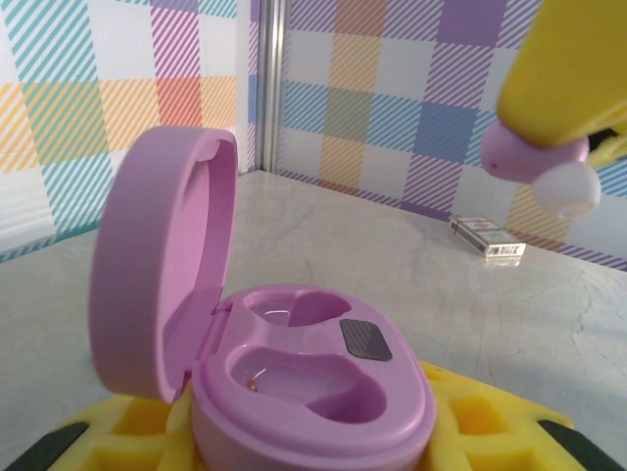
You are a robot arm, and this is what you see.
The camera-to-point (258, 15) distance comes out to 69 centimeters.
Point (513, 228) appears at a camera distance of 63 centimeters.
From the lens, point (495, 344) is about 35 centimeters away.
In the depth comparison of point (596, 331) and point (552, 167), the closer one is point (552, 167).
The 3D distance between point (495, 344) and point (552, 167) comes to 31 centimeters.
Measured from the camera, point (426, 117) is 64 centimeters away.
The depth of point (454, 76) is 60 centimeters.
